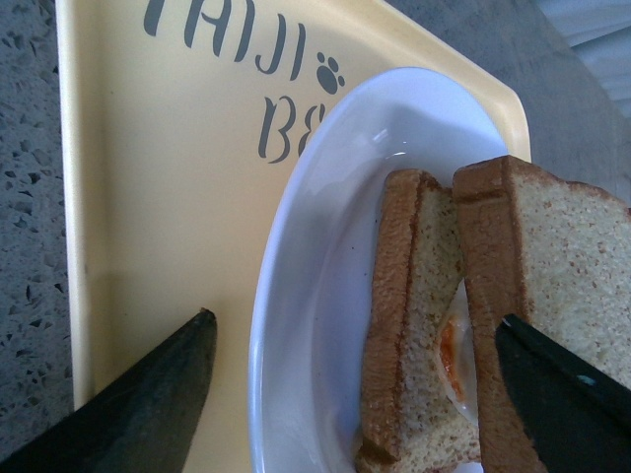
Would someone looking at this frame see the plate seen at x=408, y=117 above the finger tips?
Yes
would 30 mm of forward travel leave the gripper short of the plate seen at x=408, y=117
Yes
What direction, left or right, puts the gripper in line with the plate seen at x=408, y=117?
Right
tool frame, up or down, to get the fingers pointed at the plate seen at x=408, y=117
Up
